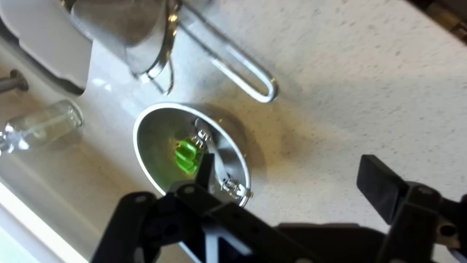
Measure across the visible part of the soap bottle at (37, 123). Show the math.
True span: about 6.7 cm
Edges: (33, 112), (45, 144)
Span in the image = sqrt((45 - 33)^2 + (144 - 112)^2) = 34 px
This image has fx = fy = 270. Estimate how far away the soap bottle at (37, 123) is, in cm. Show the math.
Depth = focal length * true span / span in the image = 270 * 6.7 / 34 = 53.2 cm
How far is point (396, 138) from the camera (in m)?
0.308
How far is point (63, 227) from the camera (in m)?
0.538
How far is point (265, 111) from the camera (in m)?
0.369
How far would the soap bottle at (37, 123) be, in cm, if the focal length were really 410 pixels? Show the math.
Depth = focal length * true span / span in the image = 410 * 6.7 / 34 = 80.8 cm
